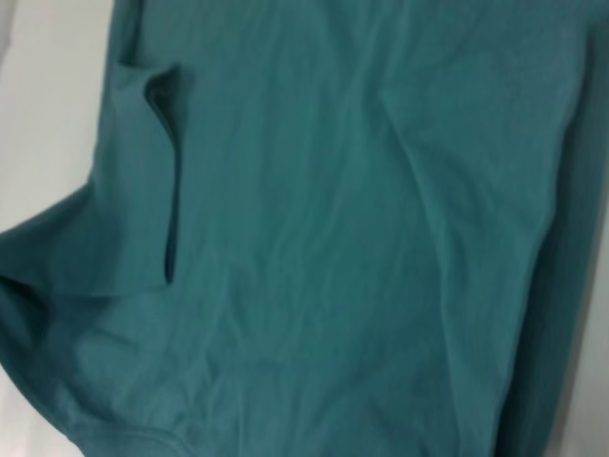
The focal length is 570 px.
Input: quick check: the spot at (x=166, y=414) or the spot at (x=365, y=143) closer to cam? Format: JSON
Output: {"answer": "spot at (x=365, y=143)"}
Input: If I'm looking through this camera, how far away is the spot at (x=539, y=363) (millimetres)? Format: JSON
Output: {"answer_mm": 229}
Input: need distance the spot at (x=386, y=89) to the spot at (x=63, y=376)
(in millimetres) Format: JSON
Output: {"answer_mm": 335}
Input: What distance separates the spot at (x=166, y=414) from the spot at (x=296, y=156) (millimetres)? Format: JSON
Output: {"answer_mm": 178}
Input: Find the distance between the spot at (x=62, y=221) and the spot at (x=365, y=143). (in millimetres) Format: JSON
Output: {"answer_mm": 309}
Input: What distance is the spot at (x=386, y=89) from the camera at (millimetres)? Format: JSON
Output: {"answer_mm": 285}
